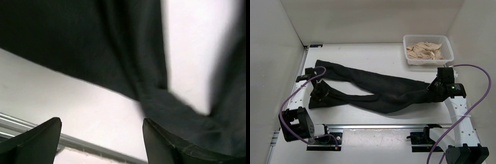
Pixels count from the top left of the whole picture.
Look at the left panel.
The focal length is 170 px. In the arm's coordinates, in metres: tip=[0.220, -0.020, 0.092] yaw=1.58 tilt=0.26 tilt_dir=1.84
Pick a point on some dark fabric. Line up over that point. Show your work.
Dark fabric: at (79, 39)
Spot straight below the gripper: (84, 63)
Offset right in the picture ≈ -0.003 m
Offset up in the picture ≈ 0.031 m
Picture right, in the arm's axes = (cos(yaw), sin(yaw)) = (cos(1.58), sin(1.58)) = (-0.009, 1.000)
Picture up, in the arm's axes = (-sin(yaw), cos(yaw)) = (-1.000, -0.009)
Move = offset right × picture right + offset up × picture up = -0.003 × (-0.009, 1.000) + 0.031 × (-1.000, -0.009) = (-0.031, -0.003) m
Target = tip + move = (0.220, -0.020) + (-0.031, -0.003) = (0.189, -0.023) m
Length of the move = √((-0.031)² + (-0.003)²) = 0.031 m
Lined up before the move (within 0.02 m)? 0.031 ≥ 0.02, so no
